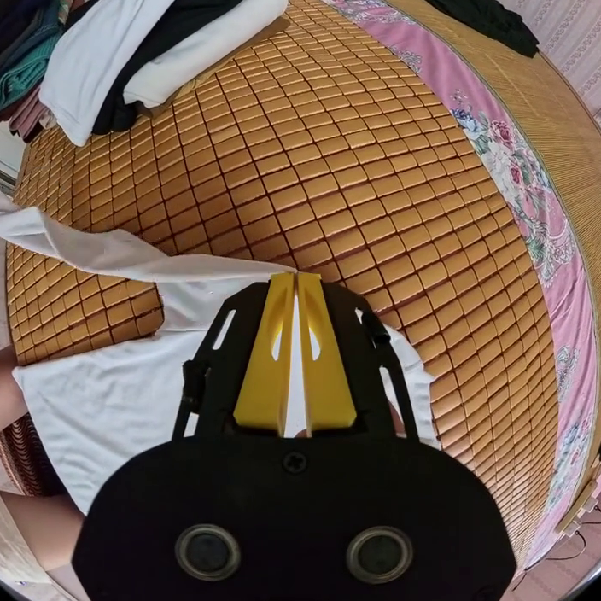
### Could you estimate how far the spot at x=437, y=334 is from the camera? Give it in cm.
about 24.8 cm

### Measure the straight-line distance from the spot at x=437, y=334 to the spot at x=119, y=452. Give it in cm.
about 43.6 cm

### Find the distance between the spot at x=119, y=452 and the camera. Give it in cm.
about 23.4 cm

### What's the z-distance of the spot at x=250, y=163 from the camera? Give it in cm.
about 25.3 cm

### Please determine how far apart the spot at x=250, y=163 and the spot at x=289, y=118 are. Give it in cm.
about 8.9 cm

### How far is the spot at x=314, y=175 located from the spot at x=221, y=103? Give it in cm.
about 18.5 cm

